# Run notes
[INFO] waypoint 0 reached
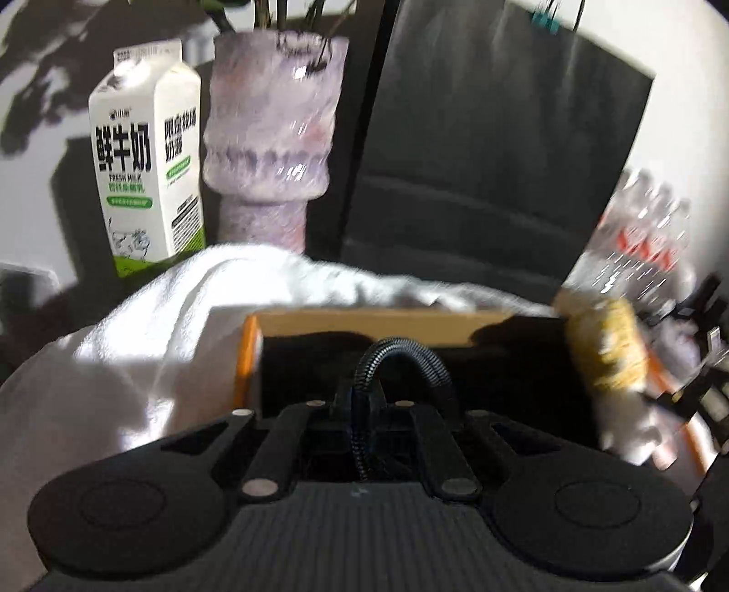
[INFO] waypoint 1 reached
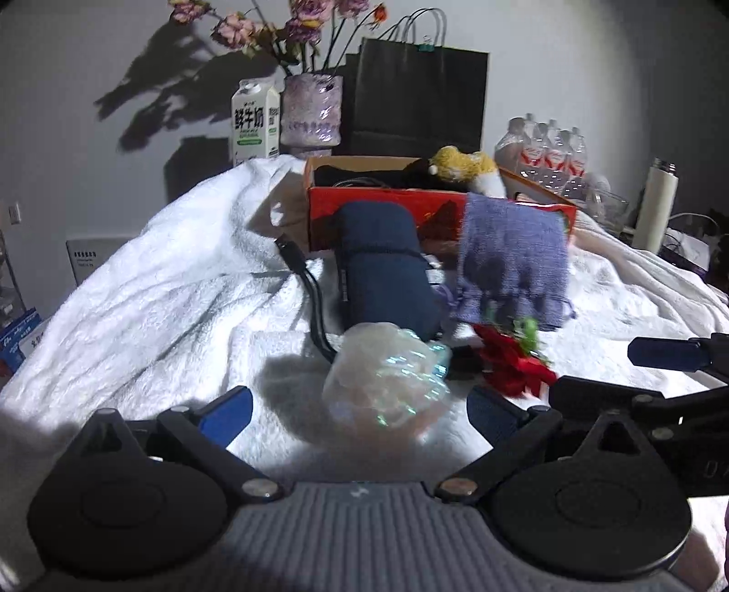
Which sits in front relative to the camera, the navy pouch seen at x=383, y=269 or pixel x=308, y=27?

That would be the navy pouch seen at x=383, y=269.

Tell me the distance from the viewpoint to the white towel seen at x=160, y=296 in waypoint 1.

That's 258mm.

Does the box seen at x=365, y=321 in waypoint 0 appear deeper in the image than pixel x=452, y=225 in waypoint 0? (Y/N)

N

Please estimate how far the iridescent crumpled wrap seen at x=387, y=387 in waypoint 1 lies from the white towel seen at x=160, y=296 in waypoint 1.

Close to 221mm.

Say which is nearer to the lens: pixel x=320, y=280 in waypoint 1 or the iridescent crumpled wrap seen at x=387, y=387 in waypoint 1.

The iridescent crumpled wrap seen at x=387, y=387 in waypoint 1 is closer.

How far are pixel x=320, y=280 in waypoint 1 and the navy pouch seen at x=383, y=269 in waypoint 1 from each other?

It's about 49mm.

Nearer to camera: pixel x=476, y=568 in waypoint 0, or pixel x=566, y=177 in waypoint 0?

Pixel x=476, y=568 in waypoint 0 is closest.

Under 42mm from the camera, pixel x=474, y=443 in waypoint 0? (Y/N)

N

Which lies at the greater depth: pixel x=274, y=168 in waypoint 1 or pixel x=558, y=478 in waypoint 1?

Pixel x=274, y=168 in waypoint 1, it's more distant.

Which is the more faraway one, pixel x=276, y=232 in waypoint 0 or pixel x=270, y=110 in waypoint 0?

Pixel x=276, y=232 in waypoint 0 is further away.

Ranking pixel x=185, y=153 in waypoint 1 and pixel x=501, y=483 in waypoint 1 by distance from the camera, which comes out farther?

That's pixel x=185, y=153 in waypoint 1.

